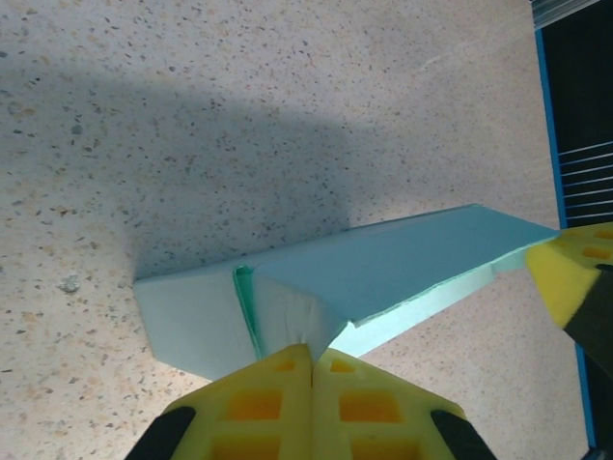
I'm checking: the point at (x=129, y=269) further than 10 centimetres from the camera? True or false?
true

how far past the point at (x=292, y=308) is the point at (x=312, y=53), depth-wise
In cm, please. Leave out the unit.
17.8

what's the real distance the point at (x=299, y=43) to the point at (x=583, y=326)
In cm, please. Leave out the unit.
24.2

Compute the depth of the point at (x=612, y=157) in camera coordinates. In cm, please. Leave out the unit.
58.5

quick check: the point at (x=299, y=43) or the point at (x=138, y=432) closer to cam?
point at (x=138, y=432)

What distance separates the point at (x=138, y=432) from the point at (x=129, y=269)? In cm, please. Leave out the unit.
7.7

